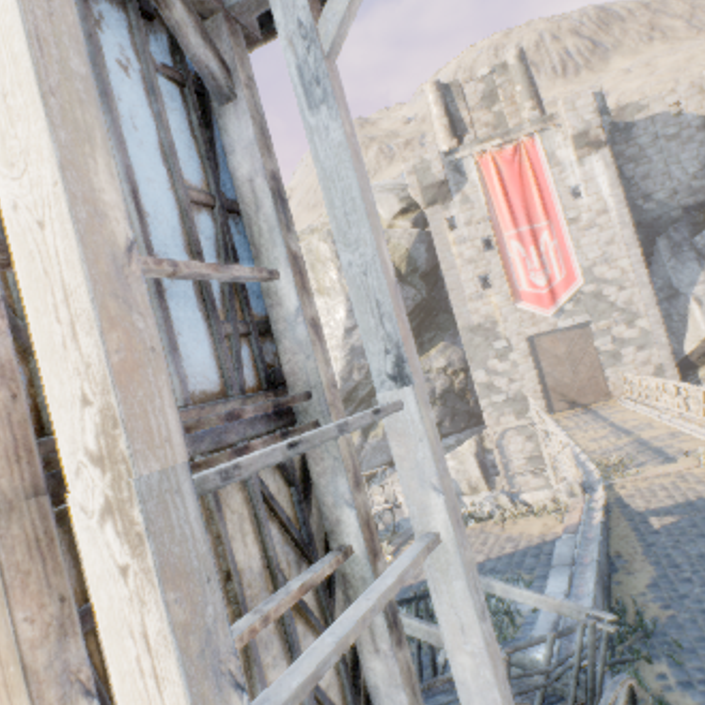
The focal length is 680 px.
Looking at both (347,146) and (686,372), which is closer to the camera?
(347,146)

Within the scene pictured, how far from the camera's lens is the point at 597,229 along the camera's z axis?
114 ft

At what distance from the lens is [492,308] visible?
3579 cm

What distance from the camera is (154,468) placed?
1.87 m

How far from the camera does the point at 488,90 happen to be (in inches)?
1612

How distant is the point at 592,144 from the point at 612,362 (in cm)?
1056

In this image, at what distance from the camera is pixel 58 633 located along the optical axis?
213cm

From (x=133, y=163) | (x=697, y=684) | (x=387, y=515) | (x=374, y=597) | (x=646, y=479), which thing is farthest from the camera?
(x=387, y=515)

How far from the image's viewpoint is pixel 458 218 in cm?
3608

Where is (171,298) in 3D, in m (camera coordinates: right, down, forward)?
(-1.06, -0.32, 3.88)

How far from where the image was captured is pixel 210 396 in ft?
13.1

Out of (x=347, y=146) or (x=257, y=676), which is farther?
(x=347, y=146)

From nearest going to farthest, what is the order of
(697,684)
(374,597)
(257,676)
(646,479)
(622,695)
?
1. (374,597)
2. (257,676)
3. (622,695)
4. (697,684)
5. (646,479)

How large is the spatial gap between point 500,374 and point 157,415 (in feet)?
114

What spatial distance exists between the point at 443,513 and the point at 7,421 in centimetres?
287

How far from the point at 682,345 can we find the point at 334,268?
1751 cm

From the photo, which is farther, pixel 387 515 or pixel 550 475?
pixel 550 475

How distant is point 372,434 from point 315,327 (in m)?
32.3

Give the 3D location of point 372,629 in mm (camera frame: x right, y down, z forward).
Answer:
(111, 1825, 4537)

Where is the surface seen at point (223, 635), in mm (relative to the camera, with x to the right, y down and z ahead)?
(-385, 829, 1962)

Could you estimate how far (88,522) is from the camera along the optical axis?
185 cm

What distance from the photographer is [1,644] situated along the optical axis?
2.00 metres

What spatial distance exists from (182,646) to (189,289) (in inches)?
103
